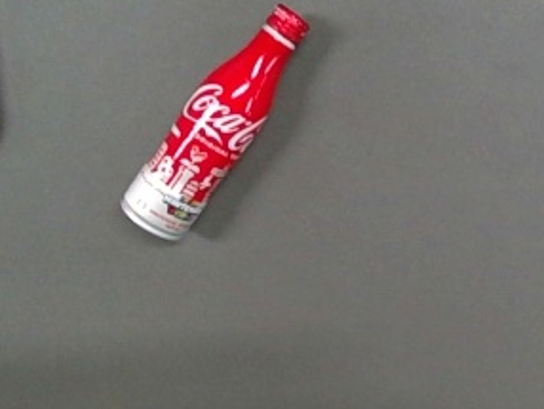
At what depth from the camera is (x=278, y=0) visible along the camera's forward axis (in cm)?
56.3

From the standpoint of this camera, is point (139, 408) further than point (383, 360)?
Yes

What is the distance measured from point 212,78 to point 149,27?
0.233ft

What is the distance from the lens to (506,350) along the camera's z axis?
566 millimetres

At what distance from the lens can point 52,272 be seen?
2.054ft

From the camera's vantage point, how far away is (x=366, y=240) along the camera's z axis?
1.888 ft

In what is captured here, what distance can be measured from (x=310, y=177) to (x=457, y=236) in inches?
4.86

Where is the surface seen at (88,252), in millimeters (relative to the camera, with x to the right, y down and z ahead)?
(-144, 39, 618)

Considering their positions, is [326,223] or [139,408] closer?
[326,223]

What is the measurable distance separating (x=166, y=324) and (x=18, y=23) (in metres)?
0.257

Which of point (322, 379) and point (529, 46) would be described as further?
point (322, 379)

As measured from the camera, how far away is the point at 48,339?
0.636 meters

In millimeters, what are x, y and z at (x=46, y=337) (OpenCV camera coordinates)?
(-182, 111, 636)

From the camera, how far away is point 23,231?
0.625 m

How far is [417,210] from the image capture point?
565 millimetres

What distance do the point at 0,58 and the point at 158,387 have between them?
28.6cm

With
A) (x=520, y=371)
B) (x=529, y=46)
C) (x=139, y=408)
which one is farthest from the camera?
(x=139, y=408)

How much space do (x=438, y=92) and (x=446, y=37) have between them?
4.1cm

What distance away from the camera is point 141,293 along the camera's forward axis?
2.018 ft

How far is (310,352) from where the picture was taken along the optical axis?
0.596 meters

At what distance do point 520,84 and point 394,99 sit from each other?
0.096 meters

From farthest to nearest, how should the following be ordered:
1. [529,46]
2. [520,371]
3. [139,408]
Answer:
[139,408] > [520,371] > [529,46]

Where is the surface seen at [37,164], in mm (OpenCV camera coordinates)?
(-180, -30, 615)
